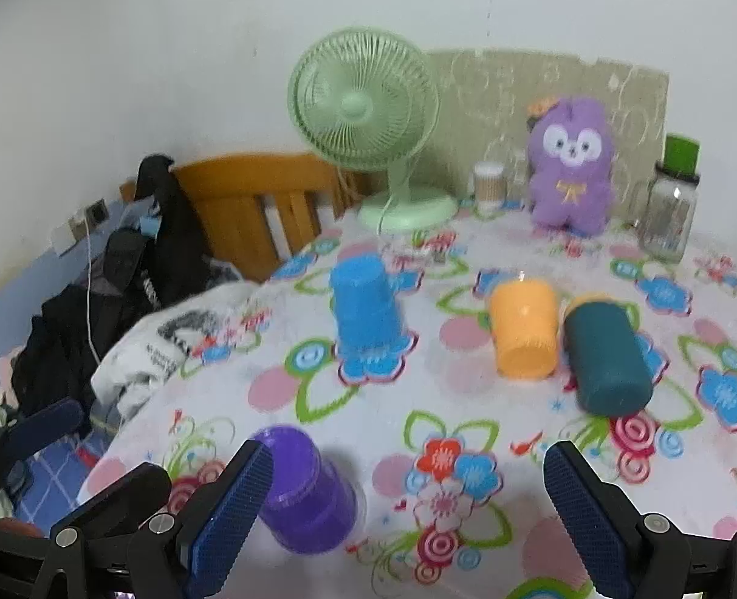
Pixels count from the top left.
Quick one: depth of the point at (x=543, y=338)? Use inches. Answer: 11.0
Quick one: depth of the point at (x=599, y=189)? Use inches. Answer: 18.4
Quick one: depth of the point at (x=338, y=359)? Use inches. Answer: 14.6
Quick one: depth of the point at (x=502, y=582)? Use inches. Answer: 6.8
